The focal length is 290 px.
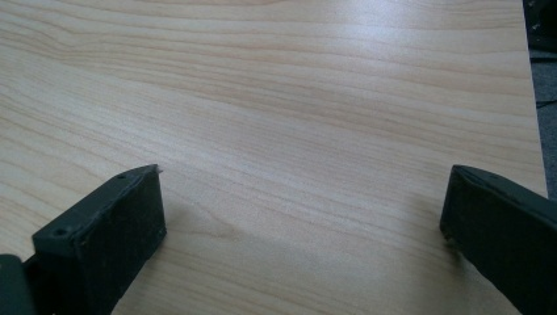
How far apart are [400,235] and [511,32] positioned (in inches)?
5.62

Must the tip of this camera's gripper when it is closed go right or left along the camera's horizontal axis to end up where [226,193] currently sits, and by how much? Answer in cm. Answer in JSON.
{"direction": "left", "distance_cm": 3.1}

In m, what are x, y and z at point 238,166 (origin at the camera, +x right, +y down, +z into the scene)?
(-0.018, 0.004, 0.131)

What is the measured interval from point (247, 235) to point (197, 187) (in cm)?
3.2

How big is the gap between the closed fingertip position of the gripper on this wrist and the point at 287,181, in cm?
1.6

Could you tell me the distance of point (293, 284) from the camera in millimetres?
108

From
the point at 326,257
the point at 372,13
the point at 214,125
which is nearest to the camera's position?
the point at 326,257

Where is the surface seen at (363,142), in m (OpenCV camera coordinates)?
(0.040, -0.007, 0.134)

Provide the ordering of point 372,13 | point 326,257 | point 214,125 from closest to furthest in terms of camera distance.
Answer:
point 326,257, point 214,125, point 372,13

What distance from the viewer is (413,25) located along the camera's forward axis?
6.60 inches

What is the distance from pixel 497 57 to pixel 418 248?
12.0cm

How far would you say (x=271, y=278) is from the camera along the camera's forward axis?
10.9cm

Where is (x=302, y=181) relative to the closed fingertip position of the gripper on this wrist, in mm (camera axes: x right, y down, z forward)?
(2, 4, 14)

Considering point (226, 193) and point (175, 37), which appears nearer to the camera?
point (226, 193)

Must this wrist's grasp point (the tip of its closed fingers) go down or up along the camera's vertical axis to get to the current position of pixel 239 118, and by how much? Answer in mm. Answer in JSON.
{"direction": "up", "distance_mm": 26}

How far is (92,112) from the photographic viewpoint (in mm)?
147

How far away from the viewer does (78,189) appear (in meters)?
0.128

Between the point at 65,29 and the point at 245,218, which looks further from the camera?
the point at 65,29

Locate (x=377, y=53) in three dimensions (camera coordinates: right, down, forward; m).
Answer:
(0.056, -0.058, 0.159)

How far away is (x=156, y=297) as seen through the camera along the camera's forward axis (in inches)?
4.19

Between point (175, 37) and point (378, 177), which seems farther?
point (175, 37)

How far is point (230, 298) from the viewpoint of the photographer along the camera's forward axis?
106 millimetres

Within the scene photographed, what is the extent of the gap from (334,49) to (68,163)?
0.486ft

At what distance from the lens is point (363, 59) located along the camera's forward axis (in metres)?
0.157

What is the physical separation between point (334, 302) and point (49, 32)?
221 mm

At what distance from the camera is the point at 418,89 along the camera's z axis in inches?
5.77

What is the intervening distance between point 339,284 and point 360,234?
2.1 cm
